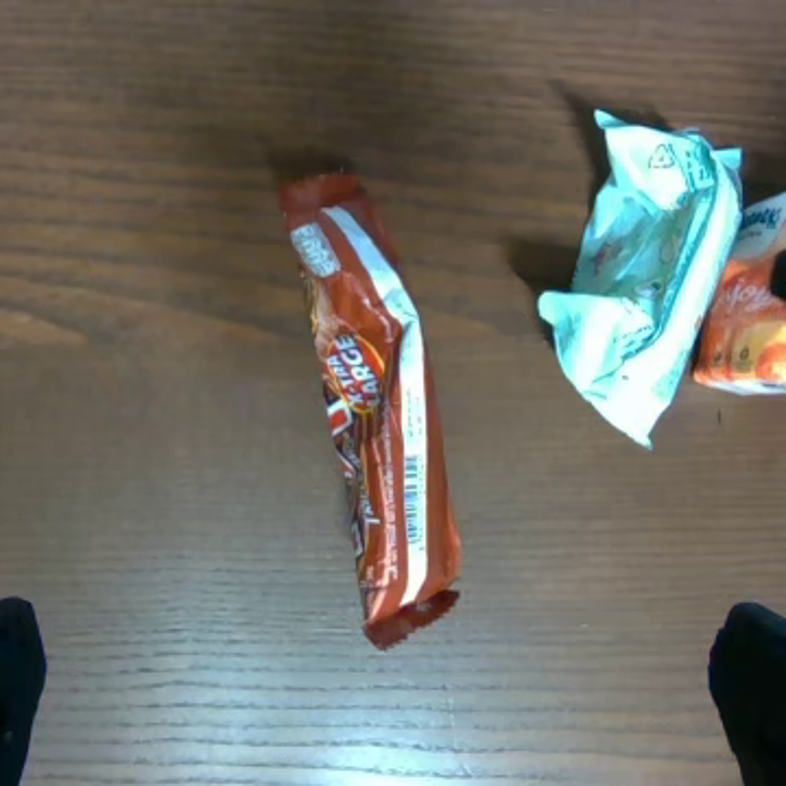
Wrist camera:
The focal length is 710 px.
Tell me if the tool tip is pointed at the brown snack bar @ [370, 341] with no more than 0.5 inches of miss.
No
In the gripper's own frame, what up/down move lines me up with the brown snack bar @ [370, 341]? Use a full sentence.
In the gripper's frame, the vertical correction needed to align with the brown snack bar @ [370, 341] is 2.3 centimetres down.
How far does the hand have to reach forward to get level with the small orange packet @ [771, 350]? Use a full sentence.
The forward distance from the fingertips along the gripper's pointing direction to the small orange packet @ [771, 350] is 15.9 centimetres.
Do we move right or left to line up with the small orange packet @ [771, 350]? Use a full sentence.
From the hand's current position, the small orange packet @ [771, 350] is to the right.
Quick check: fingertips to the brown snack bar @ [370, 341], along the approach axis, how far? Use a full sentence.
In the gripper's forward direction, the gap from the tips to the brown snack bar @ [370, 341] measures 16.7 centimetres.
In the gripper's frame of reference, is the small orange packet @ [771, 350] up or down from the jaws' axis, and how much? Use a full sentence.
The up/down offset of the small orange packet @ [771, 350] from the tool axis, in the gripper frame, is 2.3 centimetres down.
